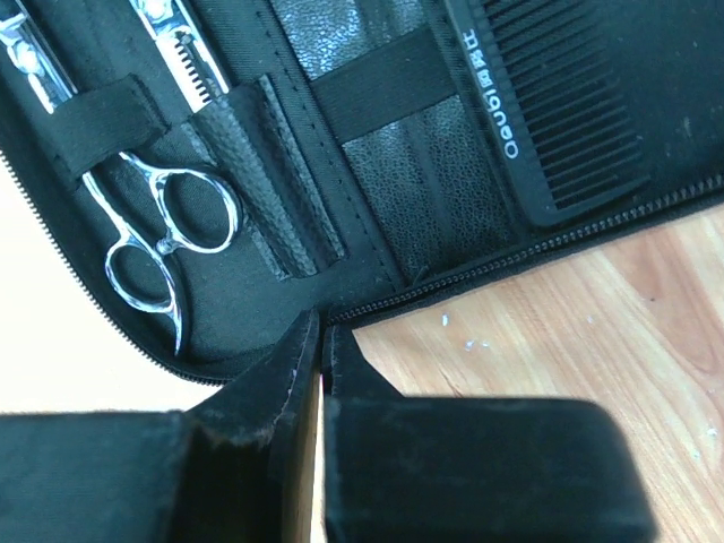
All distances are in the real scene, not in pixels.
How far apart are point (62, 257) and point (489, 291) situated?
13.6cm

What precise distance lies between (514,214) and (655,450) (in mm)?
88

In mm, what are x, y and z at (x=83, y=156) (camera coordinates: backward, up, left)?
(-141, 34, 84)

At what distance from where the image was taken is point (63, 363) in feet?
0.612

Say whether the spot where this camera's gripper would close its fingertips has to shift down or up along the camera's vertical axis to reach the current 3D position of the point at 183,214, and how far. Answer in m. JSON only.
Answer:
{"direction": "up", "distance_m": 0.035}

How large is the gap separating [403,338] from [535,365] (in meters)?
0.040

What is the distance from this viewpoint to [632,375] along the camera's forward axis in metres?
0.142

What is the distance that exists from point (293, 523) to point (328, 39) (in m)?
0.109

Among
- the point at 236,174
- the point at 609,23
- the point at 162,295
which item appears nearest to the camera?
the point at 609,23

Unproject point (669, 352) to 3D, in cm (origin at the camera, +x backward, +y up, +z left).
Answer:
(-13.8, -2.3, -8.5)

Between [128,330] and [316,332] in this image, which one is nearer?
[316,332]

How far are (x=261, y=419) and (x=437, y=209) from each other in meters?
0.079

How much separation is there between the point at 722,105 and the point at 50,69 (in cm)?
17.4

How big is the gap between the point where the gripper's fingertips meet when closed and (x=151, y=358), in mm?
65

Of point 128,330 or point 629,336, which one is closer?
point 629,336

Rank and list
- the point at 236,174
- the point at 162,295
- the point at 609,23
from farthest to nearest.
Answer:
the point at 162,295
the point at 236,174
the point at 609,23

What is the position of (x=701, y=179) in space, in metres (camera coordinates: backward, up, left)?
(-0.117, 0.022, -0.080)

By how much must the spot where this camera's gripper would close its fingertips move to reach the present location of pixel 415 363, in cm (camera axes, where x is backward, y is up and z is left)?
(-0.6, -1.2, -2.9)

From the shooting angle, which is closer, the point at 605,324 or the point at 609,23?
the point at 609,23

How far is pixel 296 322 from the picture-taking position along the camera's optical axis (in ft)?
0.455

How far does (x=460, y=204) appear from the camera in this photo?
0.426 feet

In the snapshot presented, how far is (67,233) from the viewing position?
0.154 m

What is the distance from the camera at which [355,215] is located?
13.7cm

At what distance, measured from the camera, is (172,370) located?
0.166 meters

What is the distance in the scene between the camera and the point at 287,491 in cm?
6.6

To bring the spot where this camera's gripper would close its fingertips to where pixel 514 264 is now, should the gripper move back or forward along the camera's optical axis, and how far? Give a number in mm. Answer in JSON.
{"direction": "back", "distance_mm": 18}

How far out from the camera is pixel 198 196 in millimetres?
143
